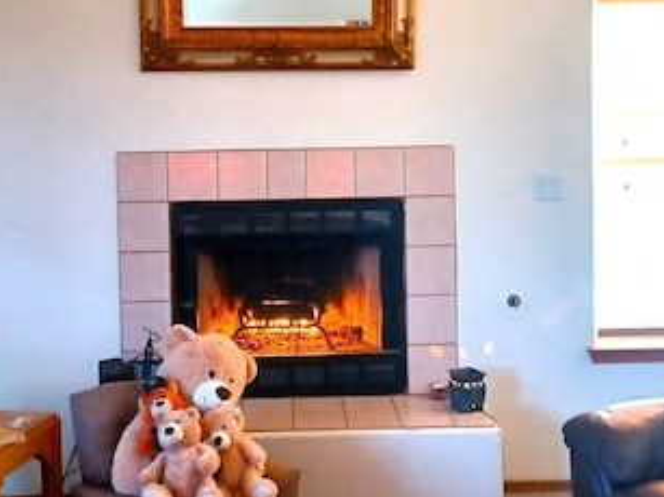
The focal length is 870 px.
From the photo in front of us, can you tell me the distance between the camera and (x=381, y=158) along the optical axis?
128 inches

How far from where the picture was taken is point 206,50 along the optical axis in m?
3.13

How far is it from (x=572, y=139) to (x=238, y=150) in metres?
1.25

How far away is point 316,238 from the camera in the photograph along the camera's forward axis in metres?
3.32

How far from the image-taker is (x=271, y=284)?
135 inches

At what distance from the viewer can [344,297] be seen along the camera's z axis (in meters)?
3.45

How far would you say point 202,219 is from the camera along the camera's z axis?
128 inches

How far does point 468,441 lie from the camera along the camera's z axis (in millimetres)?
3039

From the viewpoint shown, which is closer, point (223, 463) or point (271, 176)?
point (223, 463)

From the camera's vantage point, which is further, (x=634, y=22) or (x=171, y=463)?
(x=634, y=22)

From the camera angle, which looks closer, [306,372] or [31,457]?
[31,457]

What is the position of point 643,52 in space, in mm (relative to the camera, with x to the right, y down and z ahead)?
(1197, -755, 3335)

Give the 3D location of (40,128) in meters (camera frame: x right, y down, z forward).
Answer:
(-1.07, -0.44, 3.16)

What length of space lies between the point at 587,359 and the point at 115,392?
1768mm

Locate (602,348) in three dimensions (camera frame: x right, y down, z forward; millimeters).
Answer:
(1011, 368, 3370)

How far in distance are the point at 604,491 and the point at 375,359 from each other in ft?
3.51

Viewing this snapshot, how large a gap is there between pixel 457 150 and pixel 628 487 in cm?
133

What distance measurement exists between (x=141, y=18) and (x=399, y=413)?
1.69m

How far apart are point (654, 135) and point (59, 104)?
7.45 ft

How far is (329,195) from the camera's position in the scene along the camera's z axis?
3.26 metres
